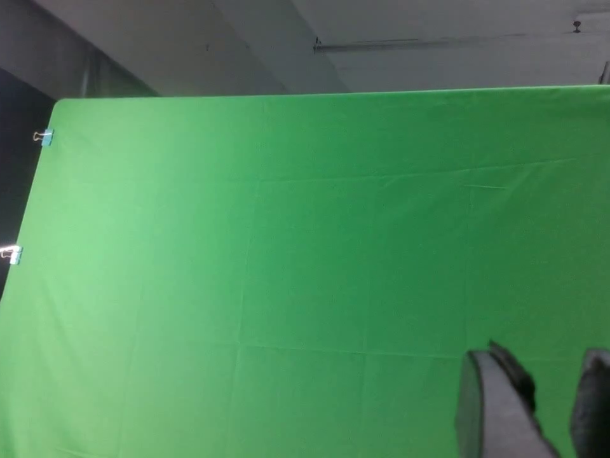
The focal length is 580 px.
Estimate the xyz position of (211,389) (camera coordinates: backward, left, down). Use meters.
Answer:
(-0.812, 0.130, 0.225)

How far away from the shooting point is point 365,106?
2.743 feet

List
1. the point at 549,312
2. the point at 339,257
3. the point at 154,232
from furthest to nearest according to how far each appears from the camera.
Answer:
the point at 154,232
the point at 339,257
the point at 549,312

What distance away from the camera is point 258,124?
2.909ft

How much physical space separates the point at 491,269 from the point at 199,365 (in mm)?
425

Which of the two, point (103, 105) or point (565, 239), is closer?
point (565, 239)

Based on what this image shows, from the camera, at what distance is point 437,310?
28.67 inches

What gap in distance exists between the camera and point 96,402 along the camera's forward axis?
87.5 cm

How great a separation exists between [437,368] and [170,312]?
39.6 cm

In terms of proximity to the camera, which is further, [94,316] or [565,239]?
[94,316]

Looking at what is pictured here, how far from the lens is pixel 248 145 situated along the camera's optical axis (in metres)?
0.88

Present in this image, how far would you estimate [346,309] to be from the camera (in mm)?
769

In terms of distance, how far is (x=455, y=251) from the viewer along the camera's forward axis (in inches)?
28.99

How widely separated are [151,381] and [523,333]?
1.716ft

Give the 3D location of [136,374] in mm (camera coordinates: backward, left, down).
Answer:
(-859, 247, 214)

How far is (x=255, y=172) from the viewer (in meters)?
0.86

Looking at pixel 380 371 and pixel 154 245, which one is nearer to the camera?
pixel 380 371

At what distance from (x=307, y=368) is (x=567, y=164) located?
427 mm

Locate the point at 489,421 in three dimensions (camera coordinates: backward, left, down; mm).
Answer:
(-87, -28, 30)

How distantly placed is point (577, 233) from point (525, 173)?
9.9 cm

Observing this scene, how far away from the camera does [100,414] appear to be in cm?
86.9

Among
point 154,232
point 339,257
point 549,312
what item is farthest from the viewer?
point 154,232
